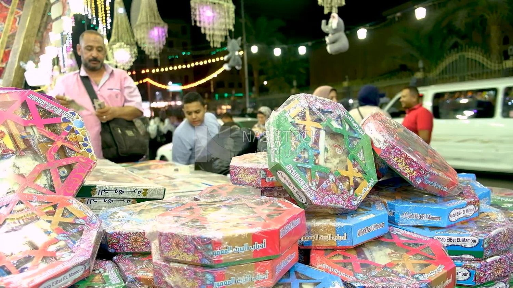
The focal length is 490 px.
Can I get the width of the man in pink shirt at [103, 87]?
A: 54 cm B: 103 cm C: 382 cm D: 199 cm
A
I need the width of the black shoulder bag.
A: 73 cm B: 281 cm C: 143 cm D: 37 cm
D
